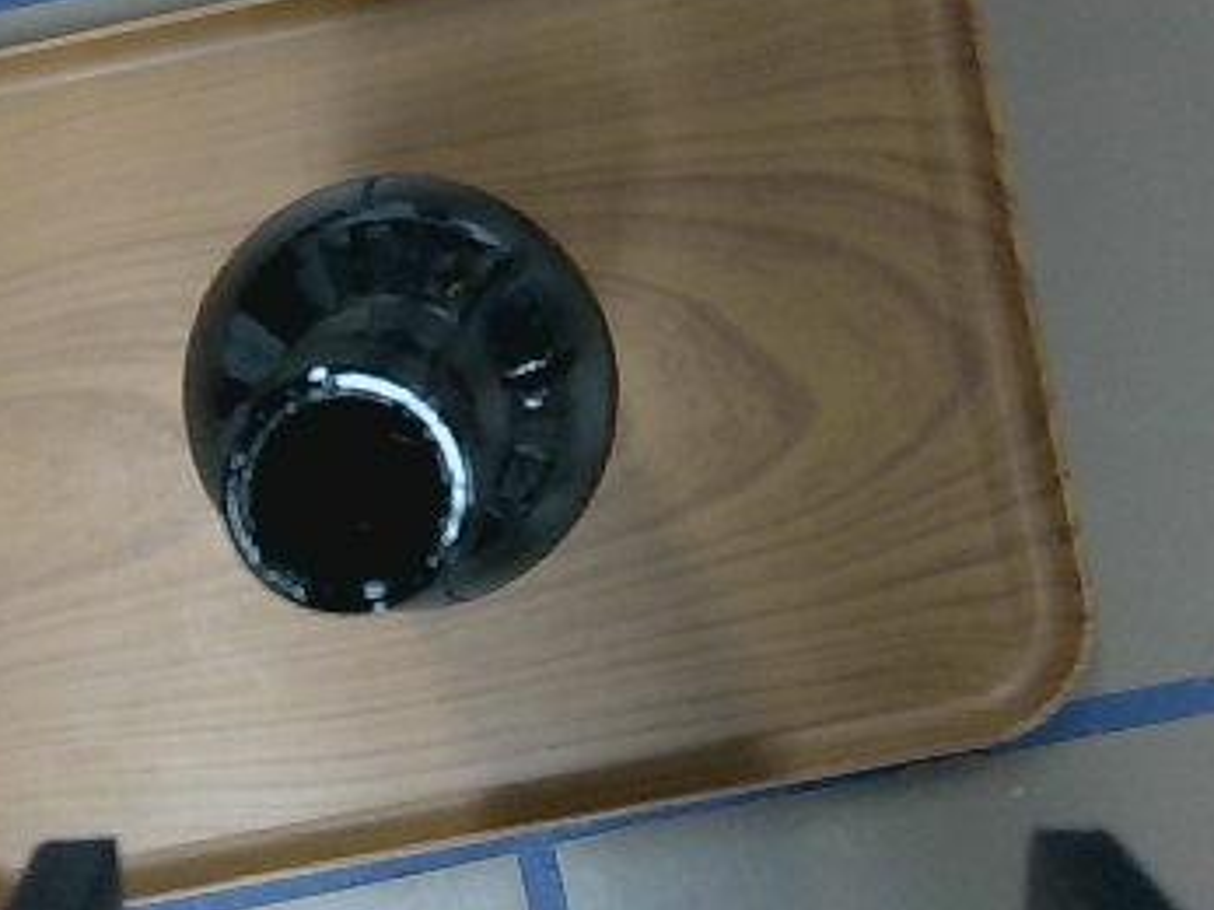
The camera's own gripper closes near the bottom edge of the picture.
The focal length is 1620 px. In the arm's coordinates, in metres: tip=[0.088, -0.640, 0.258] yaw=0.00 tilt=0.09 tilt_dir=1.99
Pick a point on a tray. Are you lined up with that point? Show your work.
Tray: pixel (816, 575)
Spot straight below the gripper: (526, 499)
Offset right in the image ≈ 0.075 m
Offset up in the image ≈ -0.020 m
Image right, in the arm's axes = (cos(yaw), sin(yaw)) = (cos(0.00), sin(0.00)) = (1.000, 0.000)
Image up, in the arm's axes = (-sin(yaw), cos(yaw)) = (0.000, 1.000)
Move = offset right * image right + offset up * image up = 0.075 * (1.000, 0.000) + (-0.020) * (0.000, 1.000) = (0.075, -0.020) m
Goal = tip + move = (0.088, -0.640) + (0.075, -0.020) = (0.163, -0.660) m
Length of the move = sqrt(0.075^2 + (-0.020)^2) = 0.078 m
Lined up (within 0.02 m)? 0.078 >= 0.02, so no
